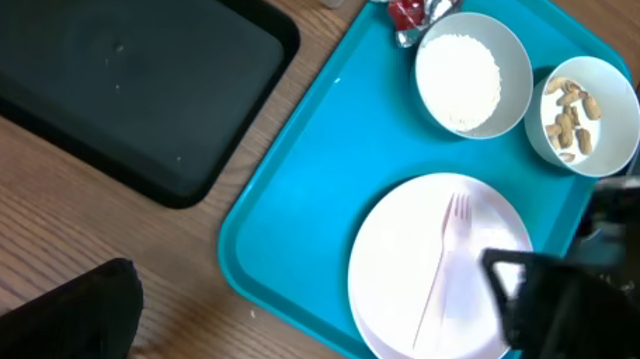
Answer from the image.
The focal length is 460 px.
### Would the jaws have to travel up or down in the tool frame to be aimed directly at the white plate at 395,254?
down

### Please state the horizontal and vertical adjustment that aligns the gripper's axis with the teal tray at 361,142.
right 3 mm, down 135 mm

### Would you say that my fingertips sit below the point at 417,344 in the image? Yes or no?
no

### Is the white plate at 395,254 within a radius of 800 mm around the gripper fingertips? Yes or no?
yes

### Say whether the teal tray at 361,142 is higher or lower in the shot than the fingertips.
higher

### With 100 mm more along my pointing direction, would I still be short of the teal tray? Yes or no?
yes

